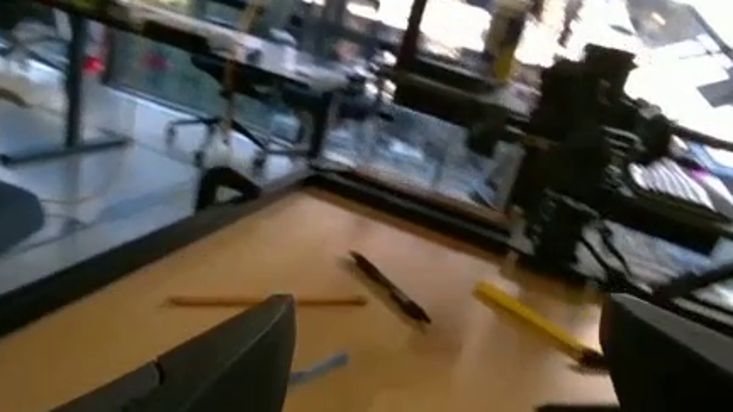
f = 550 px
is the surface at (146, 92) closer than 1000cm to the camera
yes
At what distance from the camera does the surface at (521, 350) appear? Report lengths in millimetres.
530
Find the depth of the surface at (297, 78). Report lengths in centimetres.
216.3
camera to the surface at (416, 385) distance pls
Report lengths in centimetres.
44.1
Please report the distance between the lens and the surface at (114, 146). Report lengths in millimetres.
3259
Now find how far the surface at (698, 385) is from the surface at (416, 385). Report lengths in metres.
0.387
